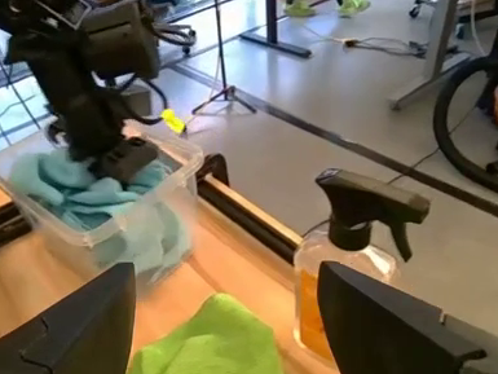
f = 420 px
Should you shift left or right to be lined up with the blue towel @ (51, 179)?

left

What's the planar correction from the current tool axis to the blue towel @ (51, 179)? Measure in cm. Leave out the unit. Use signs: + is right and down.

-16.9, 7.9

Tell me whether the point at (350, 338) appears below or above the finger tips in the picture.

below

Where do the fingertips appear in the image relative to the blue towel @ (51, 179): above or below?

below

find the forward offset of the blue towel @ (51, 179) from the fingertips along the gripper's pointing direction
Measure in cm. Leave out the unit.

35.0

